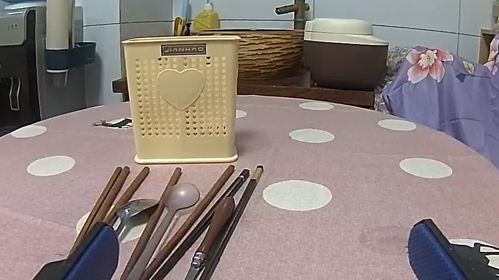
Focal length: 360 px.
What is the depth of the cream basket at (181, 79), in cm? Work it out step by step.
Real size ≈ 12.9 cm
Edges: (130, 100), (235, 98)
Size in pixels = √((235 − 130)² + (100 − 98)²) = 105 px
Distance = focal length × real size / size in pixels = 360 × 12.9 / 105 = 44.2 cm
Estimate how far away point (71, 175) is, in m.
0.40
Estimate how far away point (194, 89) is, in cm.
42.4
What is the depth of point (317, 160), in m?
0.47
